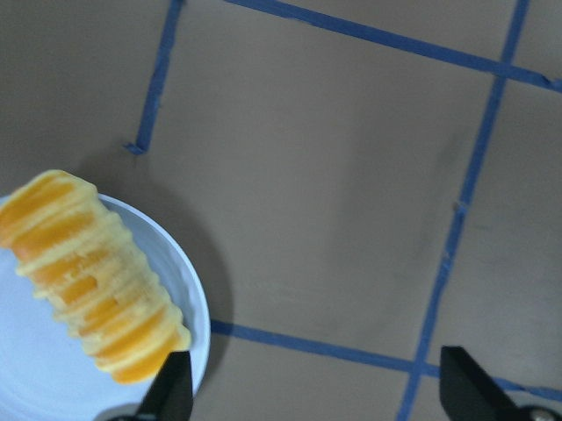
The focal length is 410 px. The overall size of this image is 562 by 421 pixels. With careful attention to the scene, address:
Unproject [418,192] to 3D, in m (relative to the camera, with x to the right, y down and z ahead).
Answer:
(0.102, -0.014, 0.309)

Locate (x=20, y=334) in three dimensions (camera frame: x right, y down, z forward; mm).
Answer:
(-191, 90, 296)

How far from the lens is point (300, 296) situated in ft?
1.015

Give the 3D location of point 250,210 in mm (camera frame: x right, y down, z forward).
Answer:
(-24, 0, 302)

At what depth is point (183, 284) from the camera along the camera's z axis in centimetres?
29.0

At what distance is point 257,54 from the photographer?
29.3cm

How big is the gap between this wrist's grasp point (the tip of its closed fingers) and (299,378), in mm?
170

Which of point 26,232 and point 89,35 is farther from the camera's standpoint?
point 89,35

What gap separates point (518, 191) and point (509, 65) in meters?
0.095

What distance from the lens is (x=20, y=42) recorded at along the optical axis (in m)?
0.283

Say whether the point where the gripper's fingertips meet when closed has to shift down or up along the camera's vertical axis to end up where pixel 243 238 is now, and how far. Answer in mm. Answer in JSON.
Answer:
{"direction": "up", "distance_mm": 37}

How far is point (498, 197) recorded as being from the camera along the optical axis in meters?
0.313

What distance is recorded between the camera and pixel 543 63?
1.005 ft

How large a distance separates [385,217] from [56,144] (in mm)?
245

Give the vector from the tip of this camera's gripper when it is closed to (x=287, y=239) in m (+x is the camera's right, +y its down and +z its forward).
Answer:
(-0.008, -0.036, 0.145)

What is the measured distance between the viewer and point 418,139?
12.01 inches

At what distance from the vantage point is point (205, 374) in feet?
1.017

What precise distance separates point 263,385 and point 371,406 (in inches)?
3.39

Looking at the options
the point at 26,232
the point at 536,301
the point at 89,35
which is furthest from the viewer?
the point at 536,301

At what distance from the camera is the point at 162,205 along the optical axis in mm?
298

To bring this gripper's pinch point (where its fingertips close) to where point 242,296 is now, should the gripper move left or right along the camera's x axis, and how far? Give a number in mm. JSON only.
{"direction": "left", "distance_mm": 42}

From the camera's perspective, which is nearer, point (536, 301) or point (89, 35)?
point (89, 35)

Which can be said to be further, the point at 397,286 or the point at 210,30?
the point at 397,286

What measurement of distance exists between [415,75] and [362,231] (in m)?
0.121

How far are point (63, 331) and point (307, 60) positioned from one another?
0.874ft

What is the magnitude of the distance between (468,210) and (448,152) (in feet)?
0.157

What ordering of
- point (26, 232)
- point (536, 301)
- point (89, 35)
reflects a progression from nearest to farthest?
1. point (26, 232)
2. point (89, 35)
3. point (536, 301)
